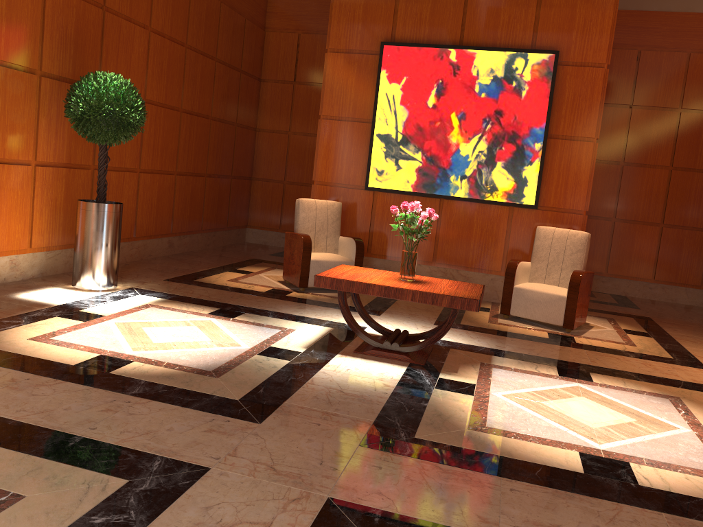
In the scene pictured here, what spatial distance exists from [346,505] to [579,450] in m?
1.40

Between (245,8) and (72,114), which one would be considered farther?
(245,8)

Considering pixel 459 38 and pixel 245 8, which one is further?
pixel 245 8

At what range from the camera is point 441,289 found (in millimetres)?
4282

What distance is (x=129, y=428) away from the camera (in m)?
2.78

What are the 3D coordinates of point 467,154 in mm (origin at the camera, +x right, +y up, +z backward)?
(1328, 972, -6941)

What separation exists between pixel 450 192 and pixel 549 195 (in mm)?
1102

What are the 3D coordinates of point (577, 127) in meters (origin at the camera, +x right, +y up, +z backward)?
(2.49, 1.22, -6.68)

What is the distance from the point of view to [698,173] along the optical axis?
8372mm

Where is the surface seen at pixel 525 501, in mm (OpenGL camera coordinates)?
(718, -1081, -2508)

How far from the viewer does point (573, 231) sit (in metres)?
6.27

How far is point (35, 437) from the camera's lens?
2.60 meters

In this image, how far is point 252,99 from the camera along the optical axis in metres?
9.68

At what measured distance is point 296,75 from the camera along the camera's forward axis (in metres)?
9.77

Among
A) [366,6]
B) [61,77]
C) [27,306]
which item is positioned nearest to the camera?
[27,306]

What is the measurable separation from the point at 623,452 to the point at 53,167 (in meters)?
5.26

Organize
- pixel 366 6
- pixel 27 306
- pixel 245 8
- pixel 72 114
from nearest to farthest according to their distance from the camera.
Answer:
pixel 27 306, pixel 72 114, pixel 366 6, pixel 245 8

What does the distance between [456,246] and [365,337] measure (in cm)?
299

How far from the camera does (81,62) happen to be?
5.88 metres

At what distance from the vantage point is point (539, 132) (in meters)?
6.73

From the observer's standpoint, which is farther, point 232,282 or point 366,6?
point 366,6

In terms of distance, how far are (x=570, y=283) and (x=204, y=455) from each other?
424 cm

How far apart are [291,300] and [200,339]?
1695 millimetres
